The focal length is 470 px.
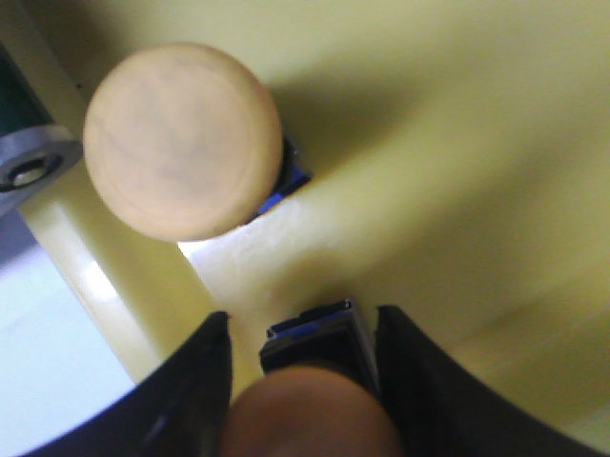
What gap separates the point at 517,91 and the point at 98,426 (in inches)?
6.07

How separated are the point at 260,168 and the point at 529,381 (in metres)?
0.129

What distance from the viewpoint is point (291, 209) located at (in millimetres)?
168

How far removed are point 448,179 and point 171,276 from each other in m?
0.102

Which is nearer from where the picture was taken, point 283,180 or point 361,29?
point 283,180

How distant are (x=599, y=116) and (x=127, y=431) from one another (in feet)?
0.546

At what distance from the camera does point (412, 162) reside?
0.537ft

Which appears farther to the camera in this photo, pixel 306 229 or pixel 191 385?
pixel 306 229

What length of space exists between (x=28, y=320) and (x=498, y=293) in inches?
6.90

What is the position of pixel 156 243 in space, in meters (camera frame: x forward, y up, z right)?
(0.164, -0.009, -0.051)

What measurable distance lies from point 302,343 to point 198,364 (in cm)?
5.3

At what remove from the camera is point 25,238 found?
17.9 cm

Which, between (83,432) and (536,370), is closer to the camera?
(83,432)

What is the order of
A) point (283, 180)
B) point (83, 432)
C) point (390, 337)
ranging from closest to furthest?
1. point (83, 432)
2. point (390, 337)
3. point (283, 180)

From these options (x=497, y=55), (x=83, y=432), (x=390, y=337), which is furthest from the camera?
(x=497, y=55)

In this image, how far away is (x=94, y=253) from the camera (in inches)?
5.73

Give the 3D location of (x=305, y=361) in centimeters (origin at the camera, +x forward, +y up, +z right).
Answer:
(13.6, -4.1, 0.1)

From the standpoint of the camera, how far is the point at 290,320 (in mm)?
169

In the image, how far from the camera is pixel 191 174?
0.302 feet

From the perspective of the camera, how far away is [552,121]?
0.159 meters

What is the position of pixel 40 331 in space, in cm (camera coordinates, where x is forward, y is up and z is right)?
(18.2, -4.4, -10.0)

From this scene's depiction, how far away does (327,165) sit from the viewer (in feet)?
0.544

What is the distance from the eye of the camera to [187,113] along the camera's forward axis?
91mm
